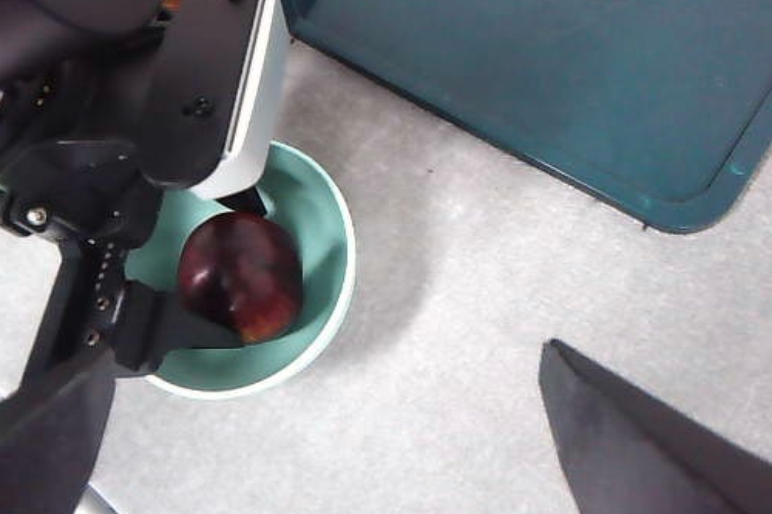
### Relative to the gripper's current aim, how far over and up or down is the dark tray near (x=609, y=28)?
143 mm right, 23 mm up.

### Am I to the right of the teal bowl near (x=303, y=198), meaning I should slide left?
Yes.

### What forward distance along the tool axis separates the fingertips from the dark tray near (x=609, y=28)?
Roughly 260 mm.

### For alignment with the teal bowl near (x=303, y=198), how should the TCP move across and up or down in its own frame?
12 mm left, 53 mm down.

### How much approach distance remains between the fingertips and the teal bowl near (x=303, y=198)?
Roughly 216 mm.

